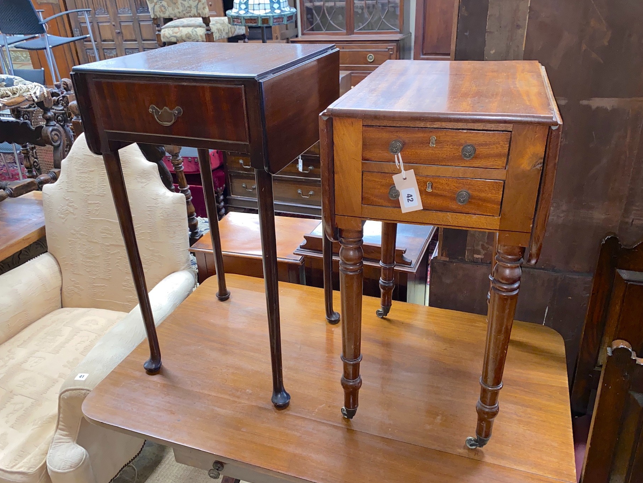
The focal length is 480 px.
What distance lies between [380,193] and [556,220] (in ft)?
2.16

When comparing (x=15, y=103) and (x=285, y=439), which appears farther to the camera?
(x=15, y=103)

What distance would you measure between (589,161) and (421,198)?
24.1 inches

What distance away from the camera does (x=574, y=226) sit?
1214 millimetres

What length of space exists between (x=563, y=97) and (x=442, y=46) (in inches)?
92.4

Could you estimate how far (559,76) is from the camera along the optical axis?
42.9 inches

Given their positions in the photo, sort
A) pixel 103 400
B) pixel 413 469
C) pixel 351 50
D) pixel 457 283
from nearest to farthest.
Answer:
pixel 413 469
pixel 103 400
pixel 457 283
pixel 351 50

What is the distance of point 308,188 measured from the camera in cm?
250

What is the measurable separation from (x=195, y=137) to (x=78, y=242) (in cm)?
95

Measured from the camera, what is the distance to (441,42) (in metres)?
3.22

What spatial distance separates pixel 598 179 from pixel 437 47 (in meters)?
2.39

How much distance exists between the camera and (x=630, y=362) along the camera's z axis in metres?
0.79

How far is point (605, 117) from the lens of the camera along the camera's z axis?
109 cm

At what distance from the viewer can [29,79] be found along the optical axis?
3.05 meters

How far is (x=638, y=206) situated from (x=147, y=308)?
3.98ft

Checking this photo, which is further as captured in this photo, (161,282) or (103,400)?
(161,282)

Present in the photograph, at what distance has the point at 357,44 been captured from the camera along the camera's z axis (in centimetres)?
342

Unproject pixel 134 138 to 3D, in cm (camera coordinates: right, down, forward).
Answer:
(-37, -20, 94)

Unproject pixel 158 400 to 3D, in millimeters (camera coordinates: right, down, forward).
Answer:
(-372, 362, 1087)

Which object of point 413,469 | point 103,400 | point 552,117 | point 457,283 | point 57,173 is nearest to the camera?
point 552,117

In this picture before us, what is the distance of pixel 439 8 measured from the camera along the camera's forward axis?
315 cm

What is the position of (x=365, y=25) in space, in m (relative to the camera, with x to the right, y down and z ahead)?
(0.31, -1.54, 3.41)
